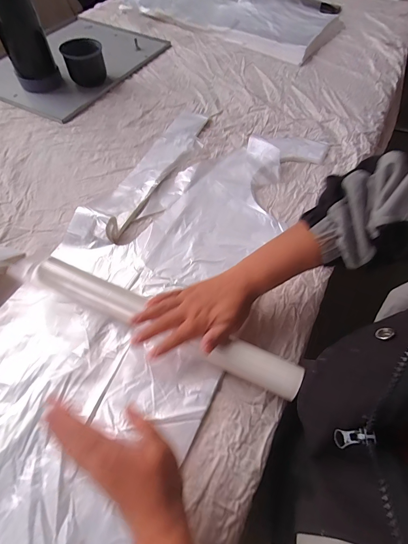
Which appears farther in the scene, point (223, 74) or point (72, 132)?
point (223, 74)

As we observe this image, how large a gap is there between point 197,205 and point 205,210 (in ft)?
0.063

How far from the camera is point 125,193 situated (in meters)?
0.541

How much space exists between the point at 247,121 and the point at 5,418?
0.667m

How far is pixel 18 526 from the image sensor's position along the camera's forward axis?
295 mm

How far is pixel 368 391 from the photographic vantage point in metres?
0.181

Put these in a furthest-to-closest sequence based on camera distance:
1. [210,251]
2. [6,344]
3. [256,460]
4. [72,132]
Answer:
[72,132] > [210,251] > [6,344] > [256,460]

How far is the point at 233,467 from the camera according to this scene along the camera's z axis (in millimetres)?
328

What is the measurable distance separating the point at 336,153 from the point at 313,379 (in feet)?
1.754

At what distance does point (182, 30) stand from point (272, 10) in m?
0.272

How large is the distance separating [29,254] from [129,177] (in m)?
0.214

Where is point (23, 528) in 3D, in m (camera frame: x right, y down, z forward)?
(-0.171, 0.244, 0.295)

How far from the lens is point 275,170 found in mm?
571

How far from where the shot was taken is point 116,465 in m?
0.255

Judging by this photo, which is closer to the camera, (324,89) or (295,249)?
(295,249)

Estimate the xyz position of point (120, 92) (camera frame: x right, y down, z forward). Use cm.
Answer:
(-19.1, -41.6, 73.7)

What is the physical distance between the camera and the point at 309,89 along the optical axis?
28.81 inches

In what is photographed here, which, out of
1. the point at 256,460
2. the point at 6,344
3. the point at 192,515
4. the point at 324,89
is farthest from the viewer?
the point at 324,89

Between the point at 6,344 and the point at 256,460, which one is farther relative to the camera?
the point at 6,344

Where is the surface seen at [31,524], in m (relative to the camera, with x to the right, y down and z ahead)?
(-0.165, 0.242, 0.297)

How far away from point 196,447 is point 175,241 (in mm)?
289

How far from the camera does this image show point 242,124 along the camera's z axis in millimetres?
672

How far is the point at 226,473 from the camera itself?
325mm
